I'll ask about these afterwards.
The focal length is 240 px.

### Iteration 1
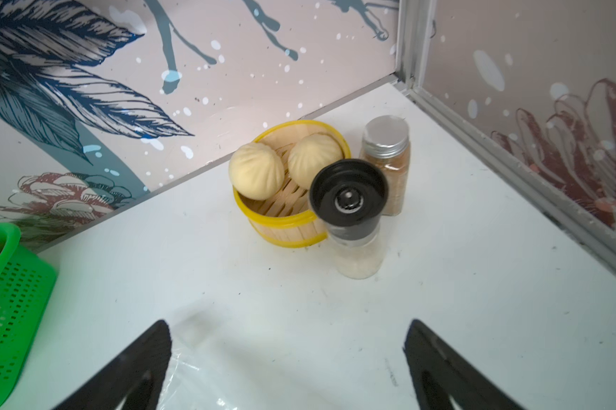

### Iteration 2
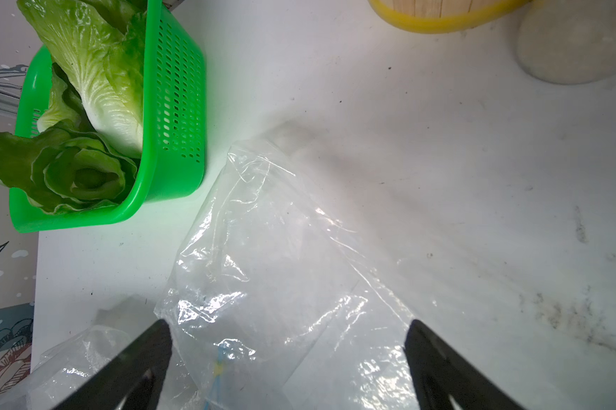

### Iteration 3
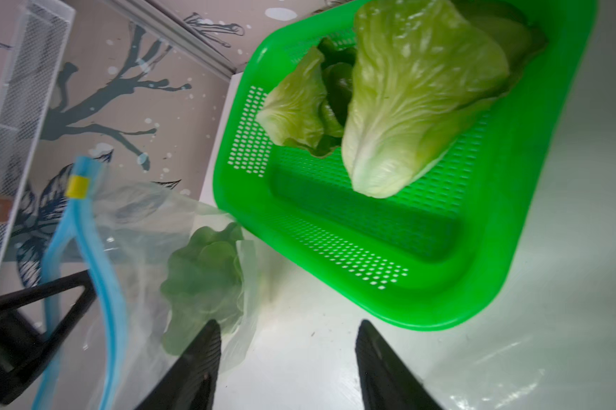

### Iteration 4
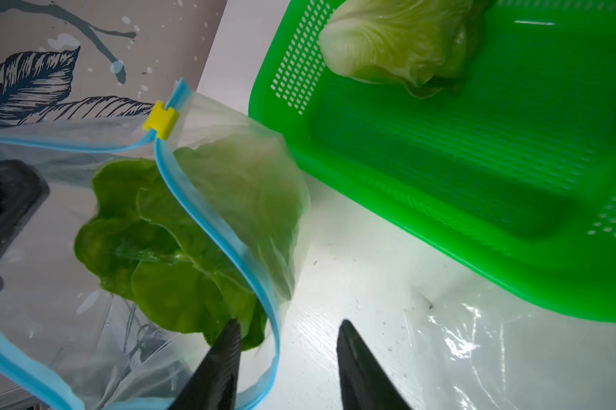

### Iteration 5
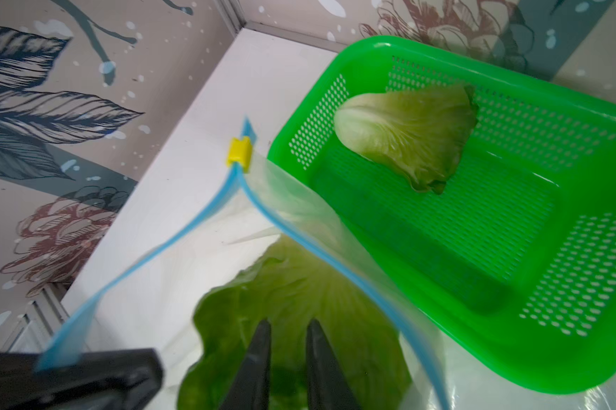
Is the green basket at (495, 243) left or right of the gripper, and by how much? 27.0 centimetres to the right
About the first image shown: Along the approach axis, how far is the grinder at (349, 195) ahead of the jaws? around 11.4 centimetres
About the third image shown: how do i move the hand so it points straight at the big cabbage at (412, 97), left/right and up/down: 9.0 centimetres to the right, then 7.1 centimetres up
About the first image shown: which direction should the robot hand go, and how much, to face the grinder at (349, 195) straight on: 5.1 centimetres to the right, then 0.0 centimetres up
